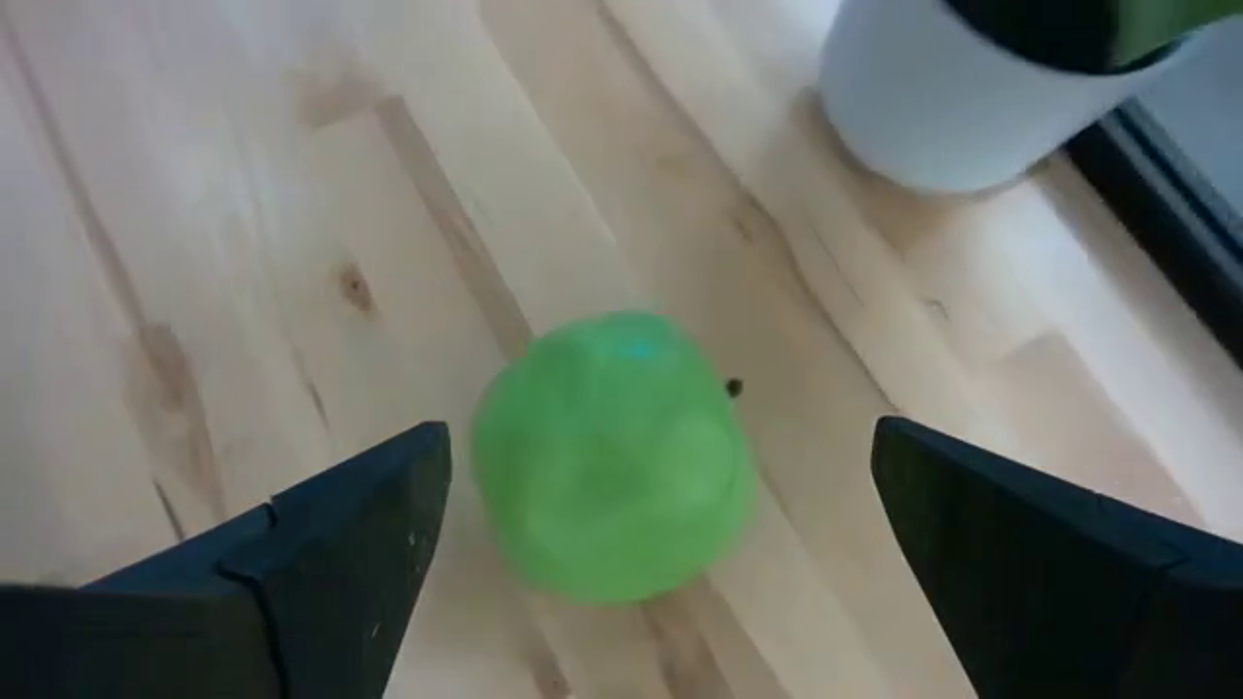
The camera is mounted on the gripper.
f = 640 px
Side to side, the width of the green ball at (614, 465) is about 66 mm.
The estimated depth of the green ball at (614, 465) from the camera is 142 mm.
